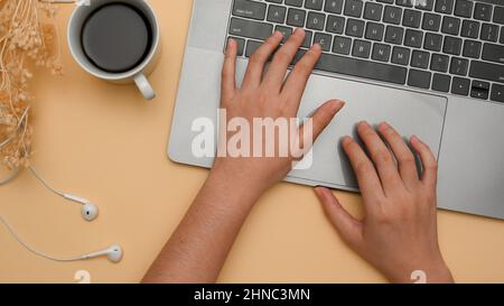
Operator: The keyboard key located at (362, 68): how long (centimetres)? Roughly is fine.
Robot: about 8 centimetres
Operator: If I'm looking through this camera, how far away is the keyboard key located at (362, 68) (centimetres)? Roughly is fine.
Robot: about 68 centimetres
